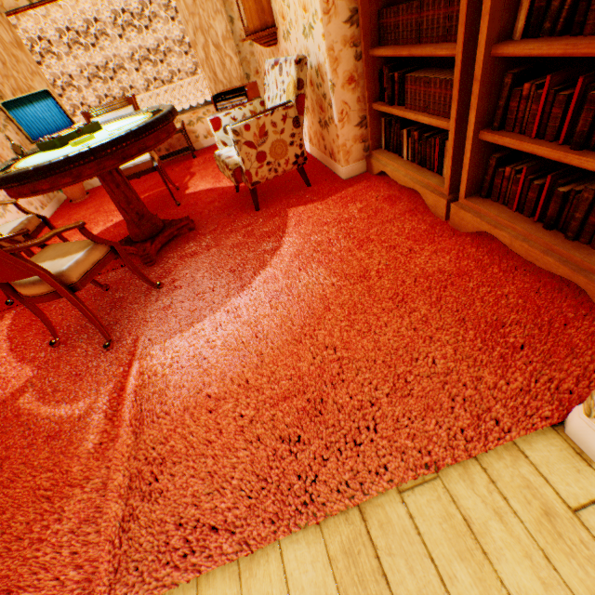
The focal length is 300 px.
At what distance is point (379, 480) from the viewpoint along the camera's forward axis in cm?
121

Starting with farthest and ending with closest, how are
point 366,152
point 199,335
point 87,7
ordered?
point 87,7
point 366,152
point 199,335

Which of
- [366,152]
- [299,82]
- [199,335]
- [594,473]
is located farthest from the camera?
[366,152]

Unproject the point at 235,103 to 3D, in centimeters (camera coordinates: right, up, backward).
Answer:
(-92, 288, -442)

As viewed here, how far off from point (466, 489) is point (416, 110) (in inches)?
101

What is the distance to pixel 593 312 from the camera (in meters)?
1.52

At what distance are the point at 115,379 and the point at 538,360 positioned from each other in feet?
8.08

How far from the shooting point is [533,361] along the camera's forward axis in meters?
1.42

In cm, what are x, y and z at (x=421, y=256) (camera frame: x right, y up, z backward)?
(89, 30, -214)

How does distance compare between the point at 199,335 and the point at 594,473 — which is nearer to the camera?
the point at 594,473

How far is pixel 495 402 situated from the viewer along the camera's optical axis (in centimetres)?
133

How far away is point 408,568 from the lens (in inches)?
40.6

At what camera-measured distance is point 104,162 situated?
215cm

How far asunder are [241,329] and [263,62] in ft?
16.7

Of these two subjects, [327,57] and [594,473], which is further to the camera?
[327,57]

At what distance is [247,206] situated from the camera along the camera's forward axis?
3500 millimetres

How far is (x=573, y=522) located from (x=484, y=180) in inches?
71.8

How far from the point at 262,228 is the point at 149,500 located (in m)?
2.35

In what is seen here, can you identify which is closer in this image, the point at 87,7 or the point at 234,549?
the point at 234,549

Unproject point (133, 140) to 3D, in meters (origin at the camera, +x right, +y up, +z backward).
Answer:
(-1.20, 1.14, -2.17)

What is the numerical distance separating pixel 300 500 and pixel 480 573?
0.65 metres

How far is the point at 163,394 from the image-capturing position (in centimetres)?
183

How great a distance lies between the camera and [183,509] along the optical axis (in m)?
1.32
